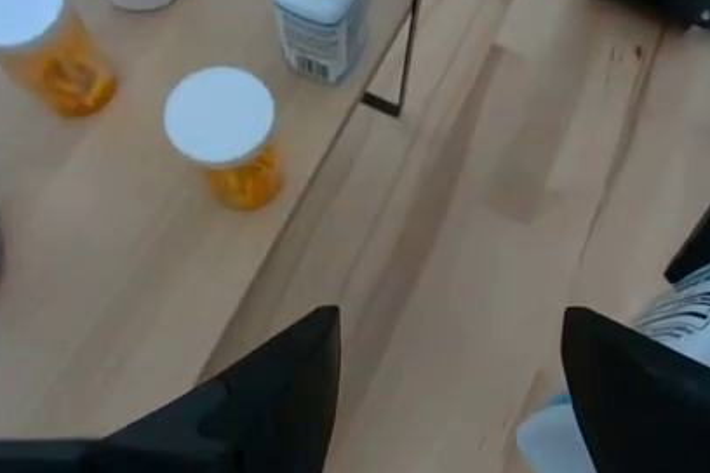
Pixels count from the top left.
1. Is the width of the white cap near (221, 103) above 3.2 inches?
(A) No
(B) Yes
(A) No
2. I'd like the distance from the camera to the white cap near (221, 103).
(A) 3.3 inches
(B) 9.2 inches
(C) 5.5 inches
(B) 9.2 inches
